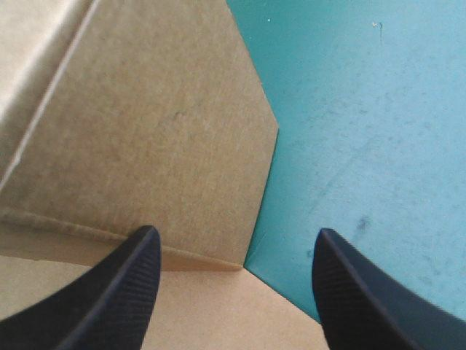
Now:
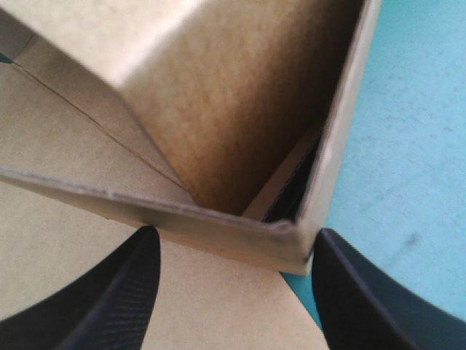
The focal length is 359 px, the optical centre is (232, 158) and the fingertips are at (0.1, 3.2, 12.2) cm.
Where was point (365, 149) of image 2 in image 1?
[296, 153]
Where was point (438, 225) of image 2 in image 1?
[381, 202]
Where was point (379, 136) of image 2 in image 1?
[305, 138]
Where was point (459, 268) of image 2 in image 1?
[412, 236]
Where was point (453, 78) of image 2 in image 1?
[353, 65]
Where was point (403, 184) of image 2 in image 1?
[339, 175]
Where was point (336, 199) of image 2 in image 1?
[284, 208]
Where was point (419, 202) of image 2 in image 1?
[358, 186]
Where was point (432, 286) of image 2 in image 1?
[394, 261]
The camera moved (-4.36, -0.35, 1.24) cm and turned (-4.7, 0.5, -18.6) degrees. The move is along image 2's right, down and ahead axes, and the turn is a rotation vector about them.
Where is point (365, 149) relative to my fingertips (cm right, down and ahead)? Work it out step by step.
Same point in image 1: (296, 153)
Lens distortion: small
With the camera's turn undone = (296, 153) rotated by (4.7, -0.5, 18.6) degrees = (296, 144)
Disparity in x = 296 - 365 = -69 px
Pixels from centre = 296 - 232 = 64 px
Depth = (focal length * move right - pixels from centre * move ahead) / disparity = (359 * (-4.36) - 64 * 1.24) / (-69) = (-1565.24 - 79.36) / (-69) = -1644.6 / (-69) = 23.8 cm
Right of the camera = (x - centre x) * depth / focal length = (365 - 232) * 23.8 / 359 = 8.8 cm
Down from the camera = (y - centre y) * depth / focal length = (149 - 158) * 23.8 / 359 = -0.6 cm
From the fingertips = (right, down, depth) - fingertips = (8.8, -0.6, 23.8) - (0.1, 3.2, 12.2) = (8.7, -3.8, 11.6) cm
Between the fingers? no
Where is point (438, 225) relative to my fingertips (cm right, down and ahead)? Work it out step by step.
Same point in image 1: (381, 202)
Lens distortion: small
With the camera's turn undone = (381, 202) rotated by (4.7, -0.5, 18.6) degrees = (359, 217)
Disparity in x = 359 - 438 = -79 px
Pixels from centre = 359 - 232 = 127 px
Depth = (focal length * move right - pixels from centre * move ahead) / disparity = (359 * (-4.36) - 127 * 1.24) / (-79) = (-1565.24 - 157.48) / (-79) = -1722.72 / (-79) = 21.8 cm
Right of the camera ~ 12.3 cm
Down from the camera ~ 4.1 cm
From the fingertips = (right, down, depth) - fingertips = (12.3, 4.1, 21.8) - (0.1, 3.2, 12.2) = (12.2, 0.9, 9.6) cm
Between the fingers? no
